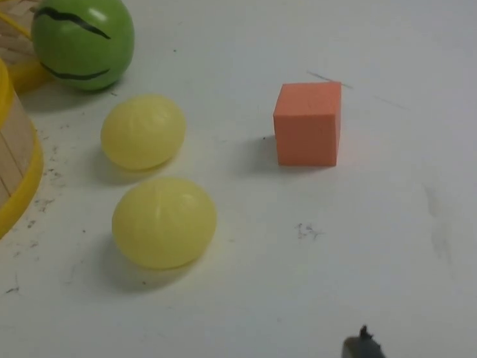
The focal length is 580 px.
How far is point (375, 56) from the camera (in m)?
0.409
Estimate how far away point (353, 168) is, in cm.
33.2
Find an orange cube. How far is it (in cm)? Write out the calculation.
Location: (308, 106)
Edges: (306, 165), (307, 83)
Size in pixels = sqrt((307 - 306)**2 + (165 - 83)**2) = 82 px
Actual size ~ 4.6 cm
Distance = focal length * actual size / size in pixels = 580 * 4.6 / 82 = 32.5 cm
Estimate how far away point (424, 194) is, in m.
0.306
